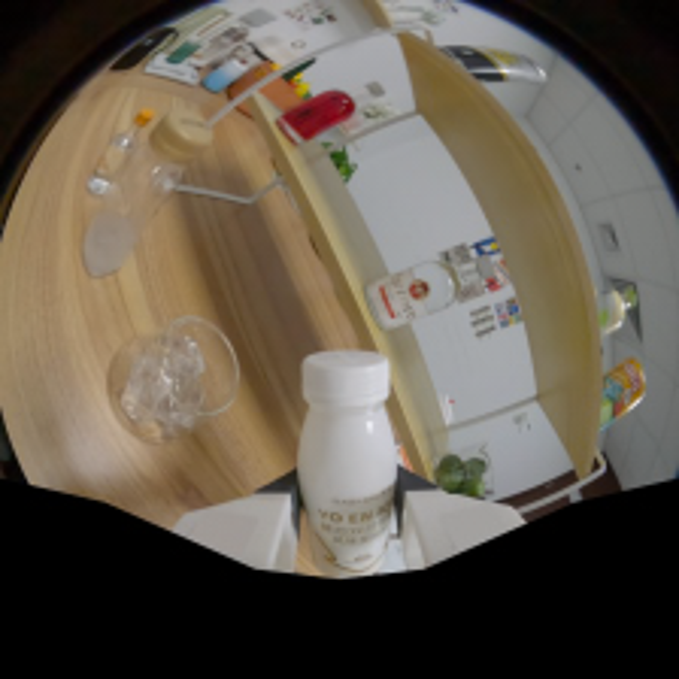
### Say whether the point at x=131, y=425 is located less than 6 centimeters from the camera that shot this.
A) Yes
B) No
B)

### Say whether the point at x=401, y=319 is located less than 8 centimeters from the camera that shot this.
A) Yes
B) No
B)

### Say whether the point at x=477, y=462 is located less than 30 centimeters from the camera that shot this.
A) Yes
B) No
A)

### Say whether the point at x=438, y=128 is located less than 12 centimeters from the camera that shot this.
A) Yes
B) No
B)

